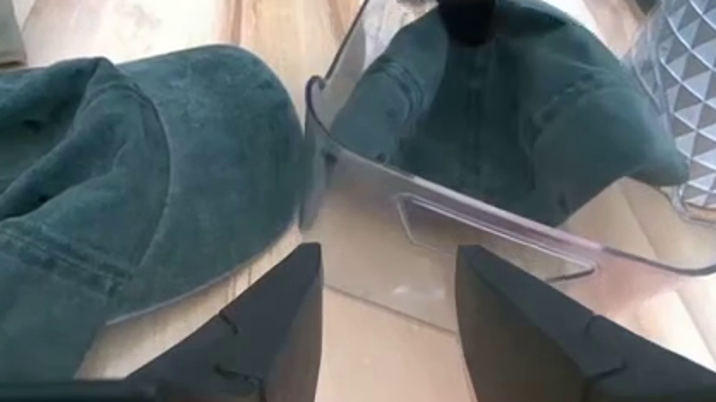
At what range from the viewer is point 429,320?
278mm

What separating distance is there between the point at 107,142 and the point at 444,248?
15.5cm

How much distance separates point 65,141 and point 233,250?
9.2 cm

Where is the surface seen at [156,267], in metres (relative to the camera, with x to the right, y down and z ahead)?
(-0.089, 0.029, 0.243)

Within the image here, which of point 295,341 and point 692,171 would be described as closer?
point 295,341

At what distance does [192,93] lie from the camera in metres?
0.285

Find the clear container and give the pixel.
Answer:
[533,231]

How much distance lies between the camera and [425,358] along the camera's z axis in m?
0.269

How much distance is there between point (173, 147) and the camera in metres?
0.259

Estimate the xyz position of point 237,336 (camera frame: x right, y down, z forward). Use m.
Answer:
(-0.015, 0.016, 0.067)

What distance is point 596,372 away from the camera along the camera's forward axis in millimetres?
62

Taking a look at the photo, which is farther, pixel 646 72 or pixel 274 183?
pixel 646 72

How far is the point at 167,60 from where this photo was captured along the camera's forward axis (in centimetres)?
30.3

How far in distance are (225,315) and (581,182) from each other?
21.5cm

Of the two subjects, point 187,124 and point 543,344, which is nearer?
point 543,344

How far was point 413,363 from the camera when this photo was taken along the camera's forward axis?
26.6cm

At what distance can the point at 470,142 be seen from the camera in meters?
0.306

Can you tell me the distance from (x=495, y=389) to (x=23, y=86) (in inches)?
10.20
